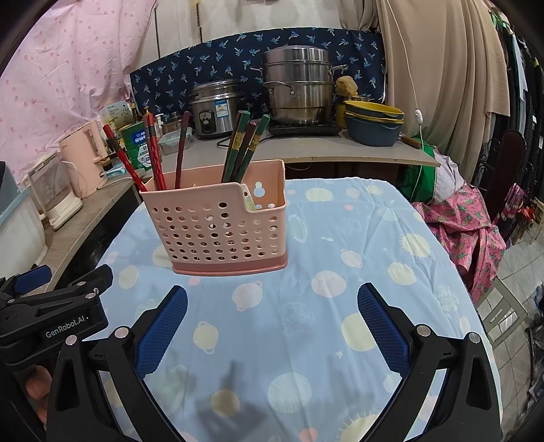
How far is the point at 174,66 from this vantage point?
805 millimetres

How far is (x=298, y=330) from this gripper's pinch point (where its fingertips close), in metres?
0.135

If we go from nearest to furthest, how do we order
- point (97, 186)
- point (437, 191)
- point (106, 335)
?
point (106, 335) → point (97, 186) → point (437, 191)

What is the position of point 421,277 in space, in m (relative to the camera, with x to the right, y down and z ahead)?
(0.230, 0.076, 0.264)

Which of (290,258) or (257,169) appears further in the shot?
(290,258)

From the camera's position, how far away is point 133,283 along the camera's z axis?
28.9 centimetres

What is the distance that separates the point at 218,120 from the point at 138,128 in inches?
13.36

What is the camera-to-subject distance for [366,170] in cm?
71.6

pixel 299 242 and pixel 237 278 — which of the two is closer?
pixel 237 278

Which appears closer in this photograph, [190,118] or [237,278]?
[237,278]

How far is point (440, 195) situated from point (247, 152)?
0.850m

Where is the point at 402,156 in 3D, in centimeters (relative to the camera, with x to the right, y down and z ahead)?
(43.6, -24.1, 58.5)

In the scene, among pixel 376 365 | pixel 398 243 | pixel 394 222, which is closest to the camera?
pixel 376 365

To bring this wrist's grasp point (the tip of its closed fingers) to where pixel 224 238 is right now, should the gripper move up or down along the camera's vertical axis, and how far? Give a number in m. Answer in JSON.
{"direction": "up", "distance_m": 0.024}

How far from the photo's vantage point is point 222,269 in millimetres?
301

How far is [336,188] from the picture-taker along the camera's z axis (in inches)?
18.92

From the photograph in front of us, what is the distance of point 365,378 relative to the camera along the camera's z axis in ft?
0.562

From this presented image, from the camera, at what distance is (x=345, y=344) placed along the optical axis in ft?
0.685

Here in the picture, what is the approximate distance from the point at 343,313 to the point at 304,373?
90 mm

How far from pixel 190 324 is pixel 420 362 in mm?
263

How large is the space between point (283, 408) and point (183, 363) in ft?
0.417

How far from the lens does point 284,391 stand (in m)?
0.174

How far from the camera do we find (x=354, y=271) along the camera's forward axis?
290 millimetres

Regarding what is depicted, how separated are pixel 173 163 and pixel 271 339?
0.678 metres

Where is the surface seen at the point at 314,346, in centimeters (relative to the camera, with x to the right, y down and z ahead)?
(4.7, 13.6, 21.2)

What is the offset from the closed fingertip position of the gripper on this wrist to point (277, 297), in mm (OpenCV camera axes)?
(4, 54, 140)

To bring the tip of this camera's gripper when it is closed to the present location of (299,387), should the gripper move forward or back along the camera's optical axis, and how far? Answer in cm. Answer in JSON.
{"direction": "forward", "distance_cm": 4.8}
